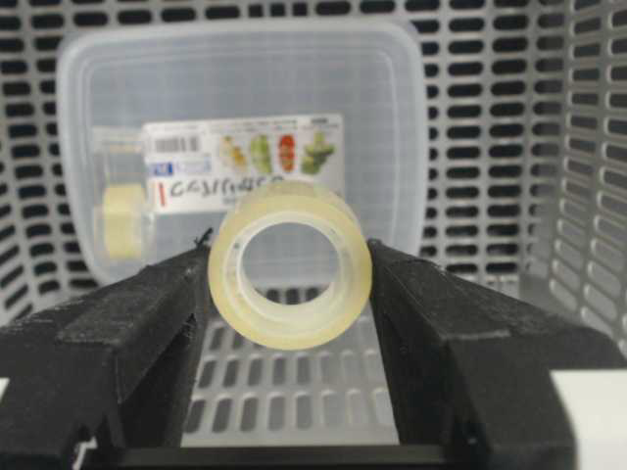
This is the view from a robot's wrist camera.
Is pixel [86, 155] less than 50 cm from the camera? Yes
depth of pixel [319, 117]
In cm, please. Leave out the unit. 35.1
camera to pixel [150, 247] distance pls
In cm, please. Leave out the unit. 35.4
Say whether pixel [235, 137] is located less than 74 cm from the camera that shot this. Yes
What is the Euclidean distance between pixel [137, 246] and pixel [235, 137] (cm)? Leave out the unit. 8.2
